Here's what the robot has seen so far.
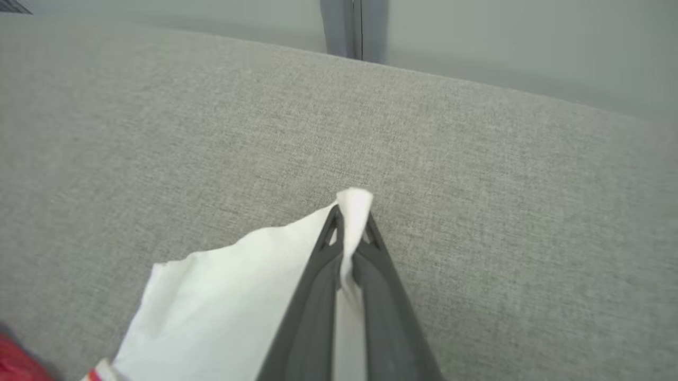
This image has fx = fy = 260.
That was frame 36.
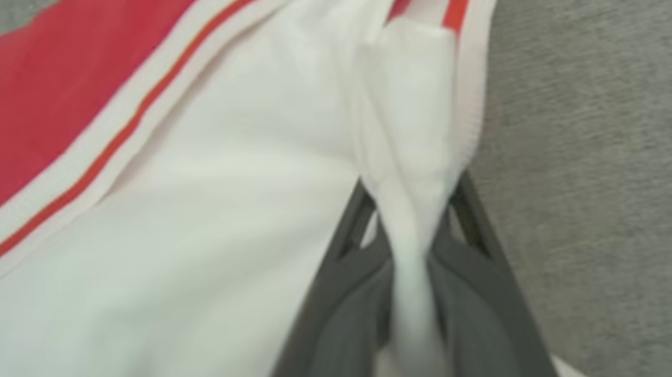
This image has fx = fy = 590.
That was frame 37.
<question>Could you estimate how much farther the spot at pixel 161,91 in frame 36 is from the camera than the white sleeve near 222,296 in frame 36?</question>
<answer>Estimated 5.6cm.</answer>
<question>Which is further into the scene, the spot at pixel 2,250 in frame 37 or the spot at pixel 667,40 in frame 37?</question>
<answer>Farther: the spot at pixel 2,250 in frame 37</answer>
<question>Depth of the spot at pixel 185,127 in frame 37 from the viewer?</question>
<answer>Depth: 14.7cm.</answer>
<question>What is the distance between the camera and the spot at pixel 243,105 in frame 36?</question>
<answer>I'd estimate 16.3cm.</answer>
